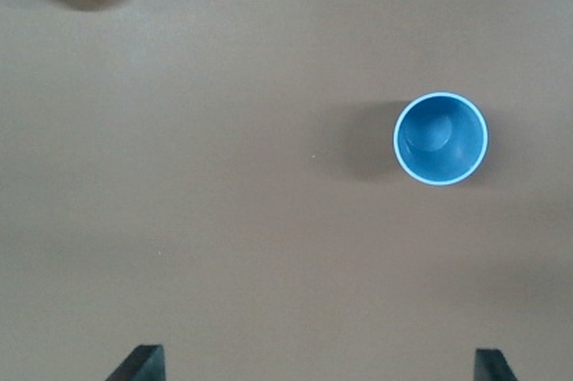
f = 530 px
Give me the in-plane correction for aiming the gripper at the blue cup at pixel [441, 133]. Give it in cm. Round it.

right: 10 cm and up: 5 cm

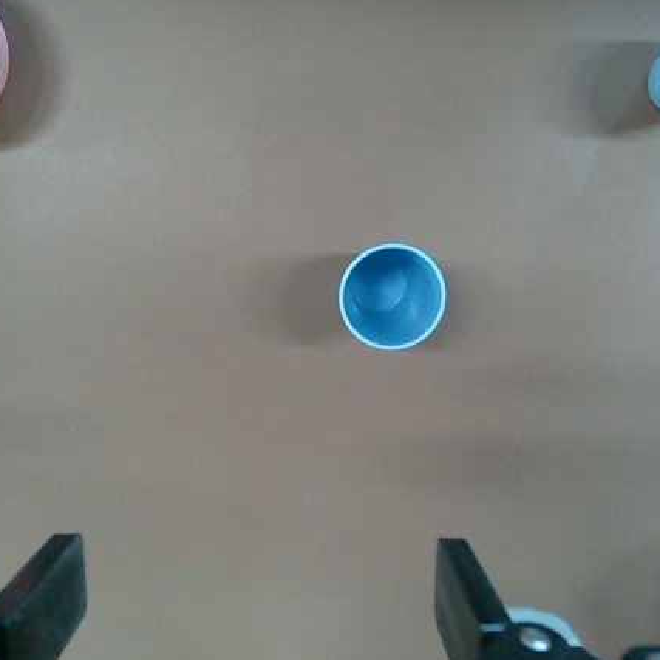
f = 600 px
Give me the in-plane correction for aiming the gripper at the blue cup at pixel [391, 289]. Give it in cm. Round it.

right: 9 cm and up: 6 cm

